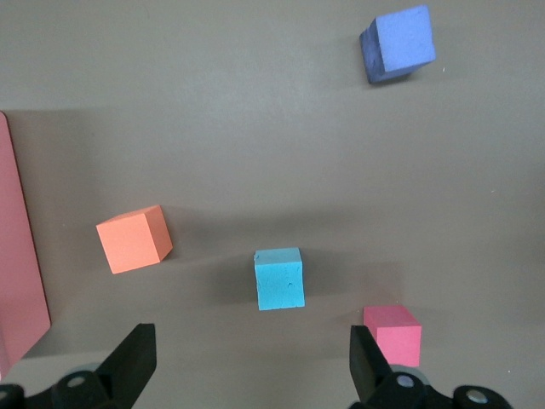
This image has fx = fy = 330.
1. Horizontal and vertical move so the jaws point at the orange block at pixel column 134, row 239?
left: 16 cm, up: 1 cm
2. How do I get my jaws over to the red block at pixel column 392, row 333? Need all three directions.
right: 16 cm, down: 12 cm, forward: 25 cm
3. Does the purple block at pixel column 399, row 43 appear on the right-hand side relative to the gripper? Answer yes or no.
yes
4. Would the hand remain short of the purple block at pixel column 399, row 43 following a 50 cm forward move along its axis? Answer yes or no.
no
5. Measure how far the purple block at pixel column 399, row 43 sits above or below the gripper's centerline in the wrist view.
up: 22 cm
6. What's the forward offset of the orange block at pixel column 134, row 239 from the fingertips along the tool axis?
22 cm
